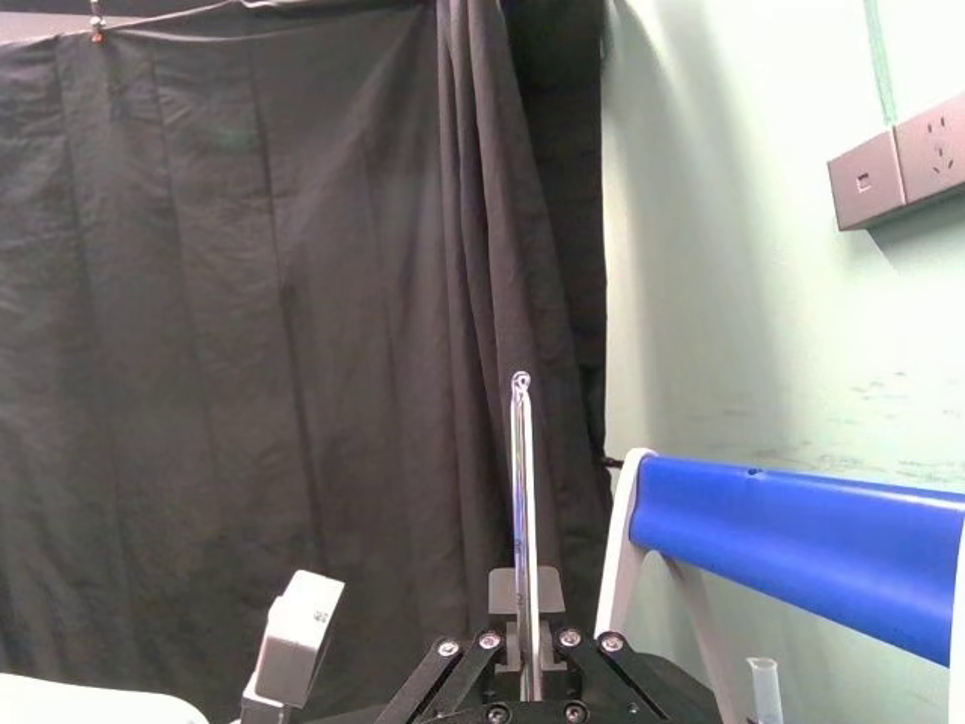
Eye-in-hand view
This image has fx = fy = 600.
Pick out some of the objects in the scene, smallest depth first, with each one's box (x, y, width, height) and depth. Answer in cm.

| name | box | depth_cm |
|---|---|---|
| white plastic device | [241, 570, 103, 154] | 24.1 |
| blue chair | [596, 449, 369, 275] | 27.2 |
| clear plastic tube | [746, 658, 38, 66] | 40.3 |
| grey wall socket | [896, 95, 69, 109] | 57.5 |
| grey wall socket | [828, 130, 78, 101] | 64.6 |
| black curtain | [0, 0, 608, 721] | 114.4 |
| black curtain | [502, 0, 109, 505] | 118.3 |

